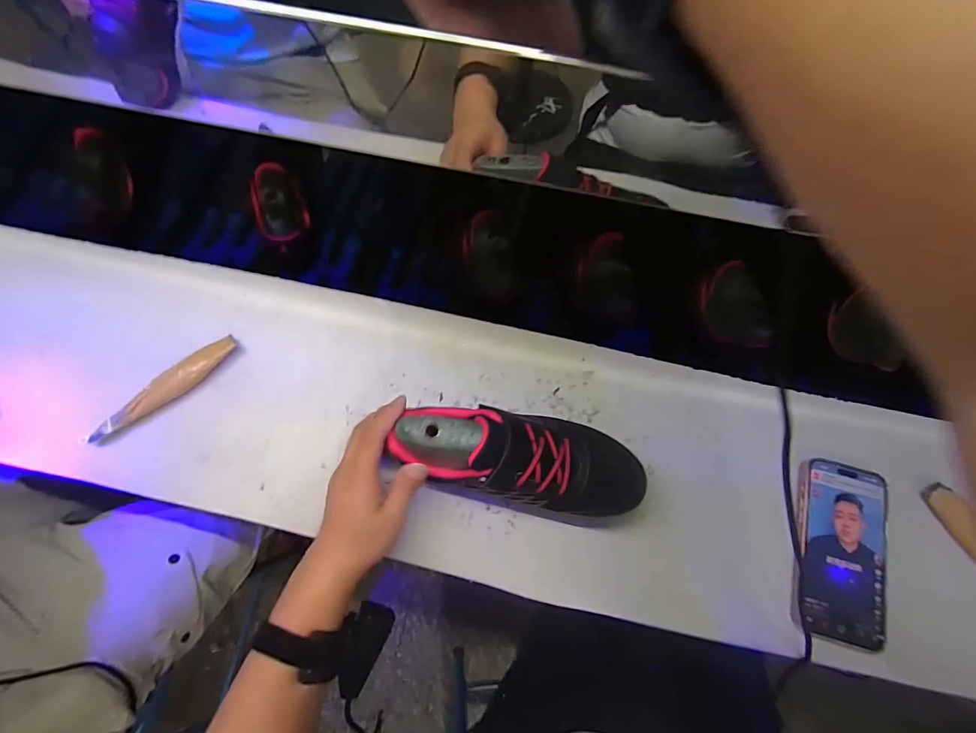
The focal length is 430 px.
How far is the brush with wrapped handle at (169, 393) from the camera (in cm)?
45.5
